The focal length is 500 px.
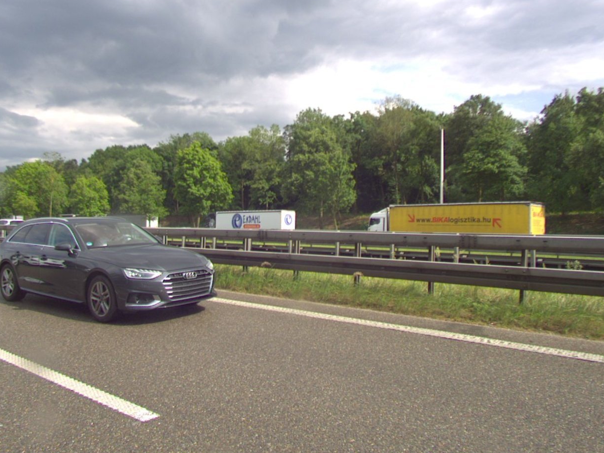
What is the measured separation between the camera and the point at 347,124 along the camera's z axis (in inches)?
3110

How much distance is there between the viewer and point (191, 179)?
52131mm

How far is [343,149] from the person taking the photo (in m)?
75.9

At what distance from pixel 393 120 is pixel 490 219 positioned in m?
27.9

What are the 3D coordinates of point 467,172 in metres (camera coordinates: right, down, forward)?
(17.43, -5.62, 54.54)

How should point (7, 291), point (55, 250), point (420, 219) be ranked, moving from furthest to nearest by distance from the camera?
point (420, 219), point (7, 291), point (55, 250)

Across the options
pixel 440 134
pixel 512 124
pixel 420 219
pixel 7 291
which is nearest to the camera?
pixel 7 291

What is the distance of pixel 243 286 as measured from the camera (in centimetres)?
953

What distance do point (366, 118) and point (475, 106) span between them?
22.8 meters

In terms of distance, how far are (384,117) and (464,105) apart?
430 inches

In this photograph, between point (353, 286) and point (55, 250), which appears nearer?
point (55, 250)

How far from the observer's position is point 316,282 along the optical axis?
30.4 ft

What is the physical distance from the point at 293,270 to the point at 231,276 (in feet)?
4.59

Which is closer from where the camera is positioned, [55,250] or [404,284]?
[55,250]

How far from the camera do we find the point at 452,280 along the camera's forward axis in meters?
7.59

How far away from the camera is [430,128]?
65.3 metres

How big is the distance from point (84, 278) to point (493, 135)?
53.1m

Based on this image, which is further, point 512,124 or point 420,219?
point 512,124

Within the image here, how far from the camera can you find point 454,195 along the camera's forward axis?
3231 inches

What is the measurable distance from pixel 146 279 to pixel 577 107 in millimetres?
55486

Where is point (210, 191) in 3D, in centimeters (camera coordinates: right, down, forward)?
(-997, -364, 5257)

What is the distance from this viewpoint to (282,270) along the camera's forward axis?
9374 mm

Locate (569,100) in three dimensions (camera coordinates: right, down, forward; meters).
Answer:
(27.75, -12.81, 54.39)
